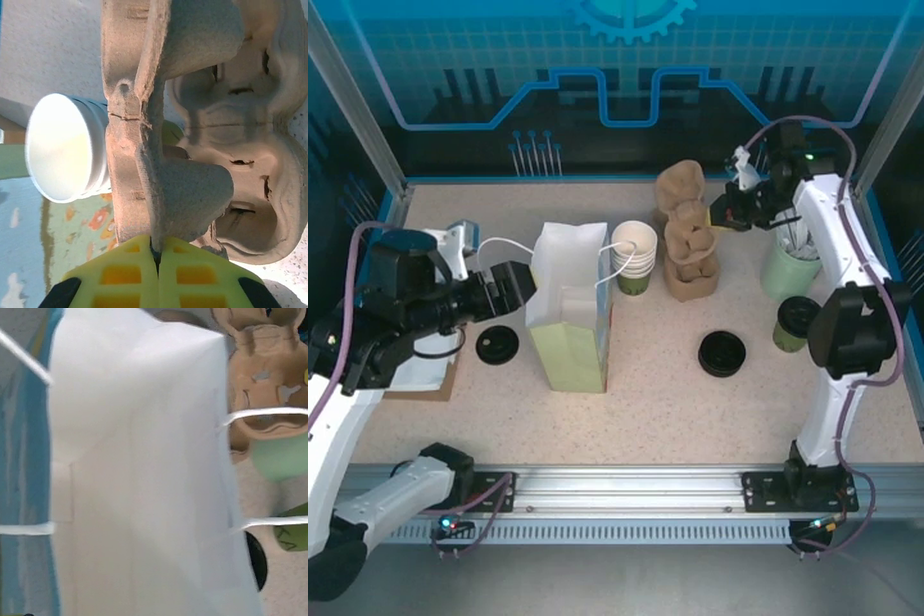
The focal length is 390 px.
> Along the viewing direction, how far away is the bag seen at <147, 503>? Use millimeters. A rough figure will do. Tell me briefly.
It's about 310 mm away.
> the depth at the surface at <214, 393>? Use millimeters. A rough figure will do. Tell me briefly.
It's 257 mm away.
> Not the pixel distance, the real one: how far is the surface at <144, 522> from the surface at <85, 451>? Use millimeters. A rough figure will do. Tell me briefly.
I get 137 mm.
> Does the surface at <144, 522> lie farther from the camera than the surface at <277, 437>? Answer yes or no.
no
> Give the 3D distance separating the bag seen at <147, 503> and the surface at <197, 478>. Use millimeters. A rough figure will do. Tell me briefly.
About 63 mm.
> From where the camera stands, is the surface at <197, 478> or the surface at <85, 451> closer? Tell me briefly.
That's the surface at <197, 478>.
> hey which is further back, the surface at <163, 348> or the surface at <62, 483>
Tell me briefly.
The farther one is the surface at <62, 483>.
